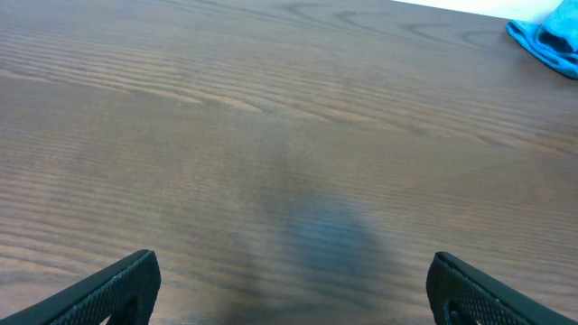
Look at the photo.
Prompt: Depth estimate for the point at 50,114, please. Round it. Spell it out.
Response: twenty-seven centimetres

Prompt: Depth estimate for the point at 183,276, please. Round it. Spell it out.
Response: twenty centimetres

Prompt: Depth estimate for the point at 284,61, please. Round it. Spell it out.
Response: thirty-seven centimetres

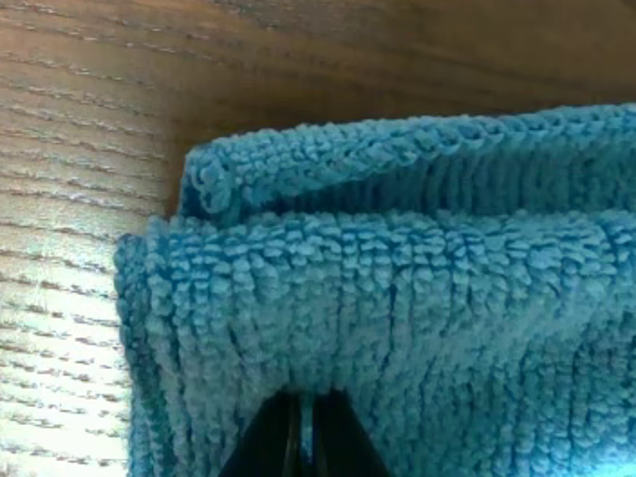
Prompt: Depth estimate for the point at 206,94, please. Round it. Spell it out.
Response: nine centimetres

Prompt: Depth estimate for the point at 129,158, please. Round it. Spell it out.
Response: nine centimetres

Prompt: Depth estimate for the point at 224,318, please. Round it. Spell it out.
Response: eight centimetres

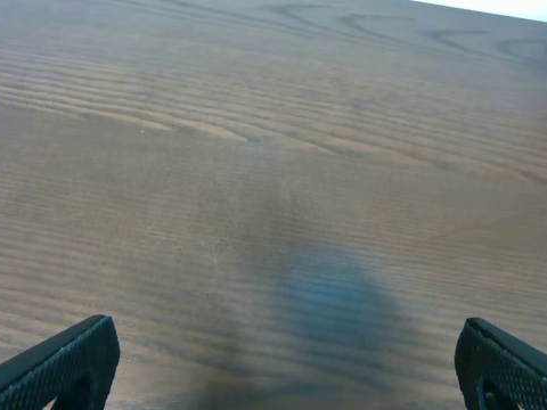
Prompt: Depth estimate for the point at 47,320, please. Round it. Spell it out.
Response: twenty centimetres

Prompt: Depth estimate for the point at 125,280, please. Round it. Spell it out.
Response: twenty-two centimetres

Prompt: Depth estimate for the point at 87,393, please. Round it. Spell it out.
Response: eight centimetres

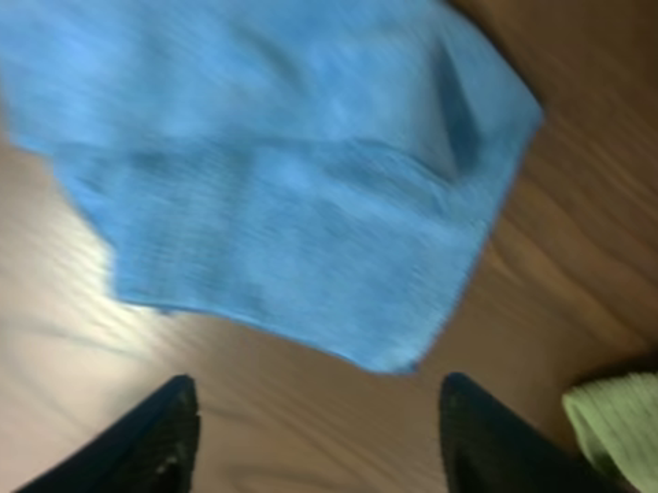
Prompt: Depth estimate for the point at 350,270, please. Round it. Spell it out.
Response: twenty-eight centimetres

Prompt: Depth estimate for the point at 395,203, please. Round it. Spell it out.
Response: twenty-six centimetres

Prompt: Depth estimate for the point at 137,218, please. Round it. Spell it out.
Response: twenty-six centimetres

